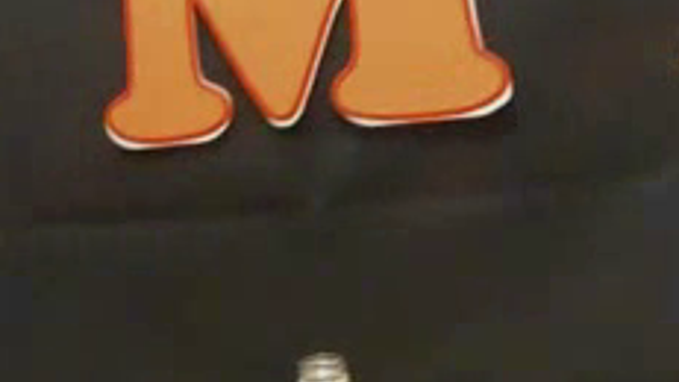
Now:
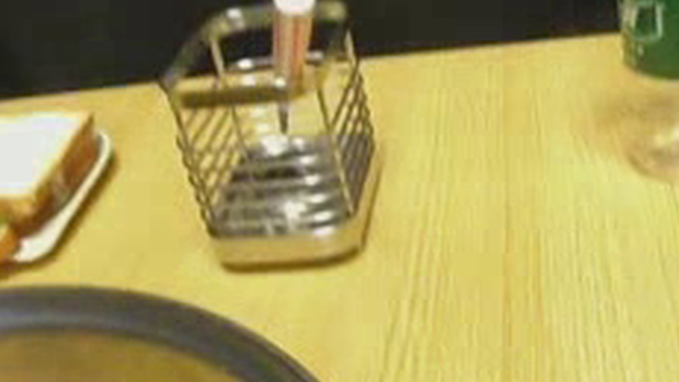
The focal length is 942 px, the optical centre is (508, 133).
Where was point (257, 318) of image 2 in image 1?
out of view
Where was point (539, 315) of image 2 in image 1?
out of view
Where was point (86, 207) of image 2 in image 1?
out of view
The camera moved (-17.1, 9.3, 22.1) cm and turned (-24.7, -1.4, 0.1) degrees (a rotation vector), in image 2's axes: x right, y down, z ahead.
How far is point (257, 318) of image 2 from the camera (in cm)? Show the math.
Same point in image 1: out of view, so can't triangulate
Depth ≈ 38.4 cm
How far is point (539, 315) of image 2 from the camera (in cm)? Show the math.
Same point in image 1: out of view, so can't triangulate
Depth ≈ 36.8 cm
